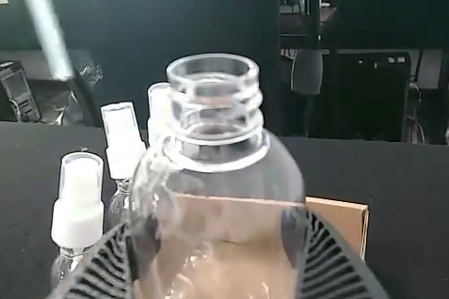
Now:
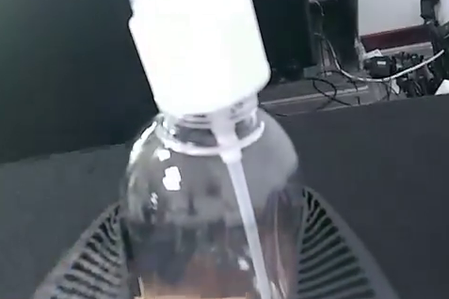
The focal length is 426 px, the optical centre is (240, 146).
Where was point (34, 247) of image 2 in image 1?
hidden
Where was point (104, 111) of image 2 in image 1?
hidden
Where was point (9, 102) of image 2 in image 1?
[149, 77]
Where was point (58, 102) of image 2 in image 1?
hidden
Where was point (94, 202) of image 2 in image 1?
hidden
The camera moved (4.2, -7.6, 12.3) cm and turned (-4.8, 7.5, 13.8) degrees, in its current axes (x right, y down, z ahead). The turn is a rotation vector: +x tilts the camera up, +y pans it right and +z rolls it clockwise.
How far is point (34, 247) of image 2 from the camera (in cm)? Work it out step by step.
Match in image 1: hidden, so can't triangulate
Depth ~ 33.7 cm
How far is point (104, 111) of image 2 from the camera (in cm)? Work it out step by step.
Match in image 1: hidden, so can't triangulate
Depth ~ 71.6 cm
